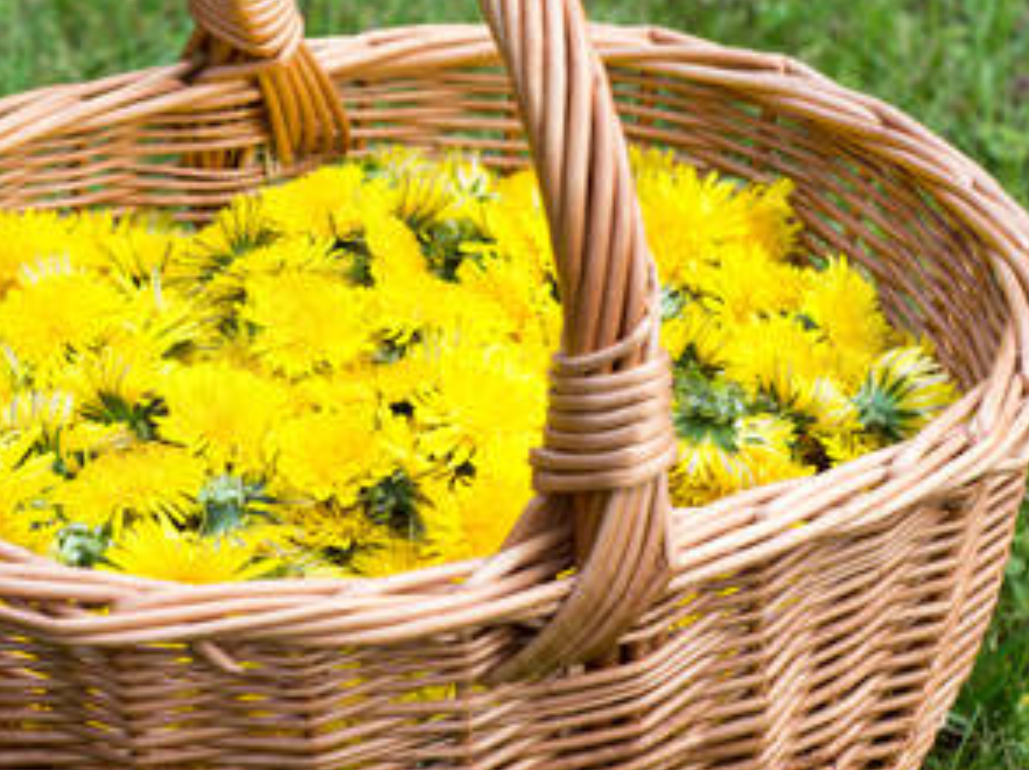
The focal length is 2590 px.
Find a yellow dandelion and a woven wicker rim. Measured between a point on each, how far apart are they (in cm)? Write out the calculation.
Yellow dandelion: pixel (183, 554), depth ≈ 65.1 cm
Woven wicker rim: pixel (579, 218), depth ≈ 60.6 cm
Difference in the image plane ≈ 12.6 cm
Depth difference = 65.1 - 60.6 = 4.5 cm
Distance = √(difference in the image plane² + depth difference²) = √(12.6² + 4.5²) = 13.4 cm
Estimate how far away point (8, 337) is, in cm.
77.4
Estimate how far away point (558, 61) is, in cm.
61.7
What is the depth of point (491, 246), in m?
0.804
